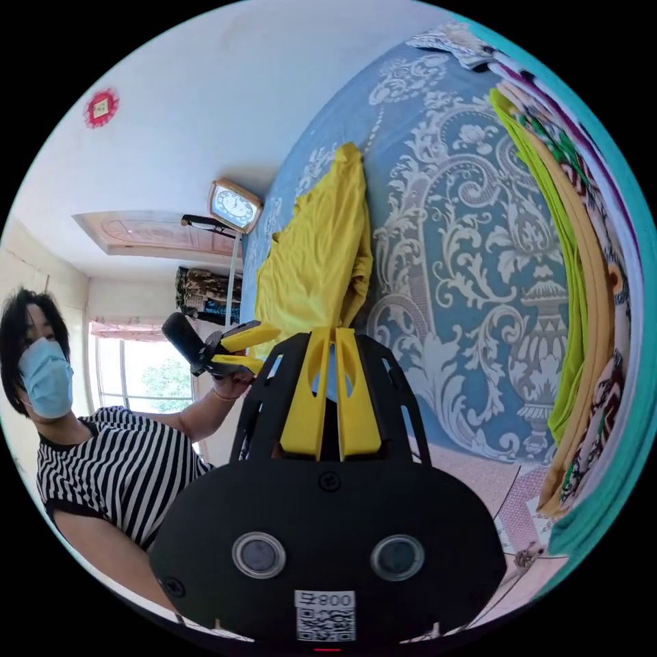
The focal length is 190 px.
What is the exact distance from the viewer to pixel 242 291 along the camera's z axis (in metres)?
1.264

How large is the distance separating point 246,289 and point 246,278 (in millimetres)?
82

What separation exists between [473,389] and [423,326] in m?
0.086

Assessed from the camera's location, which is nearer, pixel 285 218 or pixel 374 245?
pixel 374 245

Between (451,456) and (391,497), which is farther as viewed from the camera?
(451,456)

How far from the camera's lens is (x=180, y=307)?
2.188 metres

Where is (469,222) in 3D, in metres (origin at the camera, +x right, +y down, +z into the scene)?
(0.147, -0.118, 0.150)

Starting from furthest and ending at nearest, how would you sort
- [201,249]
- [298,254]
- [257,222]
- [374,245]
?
[201,249]
[257,222]
[298,254]
[374,245]

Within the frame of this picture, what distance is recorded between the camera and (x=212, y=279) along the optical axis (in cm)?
225.5

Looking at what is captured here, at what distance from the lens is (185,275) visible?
7.046 feet

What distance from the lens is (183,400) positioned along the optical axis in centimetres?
290.1

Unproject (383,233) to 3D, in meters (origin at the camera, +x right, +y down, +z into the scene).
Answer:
(0.079, -0.150, 0.257)

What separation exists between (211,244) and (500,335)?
8.246 ft

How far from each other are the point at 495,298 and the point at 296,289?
1.402 ft

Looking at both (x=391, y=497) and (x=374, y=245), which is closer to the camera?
(x=391, y=497)

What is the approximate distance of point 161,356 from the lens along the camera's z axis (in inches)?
102.56

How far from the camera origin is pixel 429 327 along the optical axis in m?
0.193

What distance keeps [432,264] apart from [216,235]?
215.1cm

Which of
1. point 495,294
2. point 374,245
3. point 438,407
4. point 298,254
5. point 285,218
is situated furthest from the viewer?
point 285,218

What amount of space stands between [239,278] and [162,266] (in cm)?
119.3

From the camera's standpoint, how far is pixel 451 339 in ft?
0.561

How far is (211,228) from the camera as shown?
1333mm

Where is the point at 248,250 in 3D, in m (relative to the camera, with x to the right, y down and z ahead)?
(-0.586, -0.605, 1.235)
